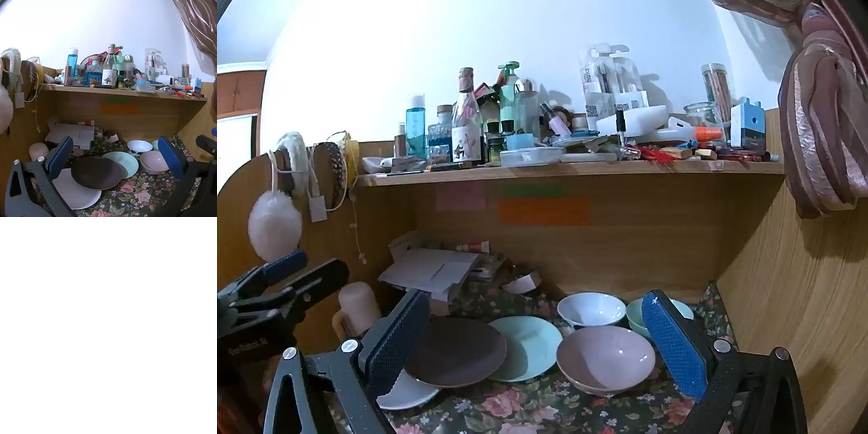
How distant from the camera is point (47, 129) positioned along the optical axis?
41.6 cm

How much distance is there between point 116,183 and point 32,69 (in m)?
0.458

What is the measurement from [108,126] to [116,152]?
0.504ft

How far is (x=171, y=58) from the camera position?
49.7cm

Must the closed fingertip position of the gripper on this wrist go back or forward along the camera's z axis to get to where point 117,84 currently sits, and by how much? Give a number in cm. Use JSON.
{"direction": "forward", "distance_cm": 23.7}

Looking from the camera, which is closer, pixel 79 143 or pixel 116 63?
pixel 79 143

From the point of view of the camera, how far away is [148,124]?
0.578 metres

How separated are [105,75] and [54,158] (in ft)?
1.011

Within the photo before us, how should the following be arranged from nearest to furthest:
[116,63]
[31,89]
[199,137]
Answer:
1. [199,137]
2. [31,89]
3. [116,63]

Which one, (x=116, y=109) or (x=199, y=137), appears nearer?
(x=199, y=137)

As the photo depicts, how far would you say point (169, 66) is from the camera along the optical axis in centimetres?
50.9

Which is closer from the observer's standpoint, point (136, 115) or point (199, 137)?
point (199, 137)

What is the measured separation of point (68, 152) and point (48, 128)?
427mm

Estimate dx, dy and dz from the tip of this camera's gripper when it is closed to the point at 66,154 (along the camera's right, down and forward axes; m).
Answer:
(-0.049, 0.010, -0.045)

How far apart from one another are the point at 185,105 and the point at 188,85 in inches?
6.97

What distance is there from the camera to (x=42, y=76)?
11.65 inches

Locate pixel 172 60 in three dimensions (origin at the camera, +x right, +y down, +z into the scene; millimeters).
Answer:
(402, -307, 500)

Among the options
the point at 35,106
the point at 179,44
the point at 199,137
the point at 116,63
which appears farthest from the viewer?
the point at 179,44

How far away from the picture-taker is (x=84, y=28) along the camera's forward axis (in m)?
0.451

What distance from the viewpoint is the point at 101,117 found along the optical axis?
1.847 feet

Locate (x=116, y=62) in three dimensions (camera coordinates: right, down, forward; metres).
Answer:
(0.033, -0.208, 0.427)

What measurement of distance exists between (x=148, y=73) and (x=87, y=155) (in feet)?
1.589

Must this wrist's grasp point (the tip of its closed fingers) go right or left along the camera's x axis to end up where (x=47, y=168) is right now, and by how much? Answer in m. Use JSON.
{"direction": "left", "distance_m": 0.056}

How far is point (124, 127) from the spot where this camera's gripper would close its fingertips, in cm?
46.0

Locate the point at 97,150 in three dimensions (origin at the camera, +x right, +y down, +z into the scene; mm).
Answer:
(-53, 200, 453)

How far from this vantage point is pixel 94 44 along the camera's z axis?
479 mm

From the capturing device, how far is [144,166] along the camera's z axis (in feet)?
1.112
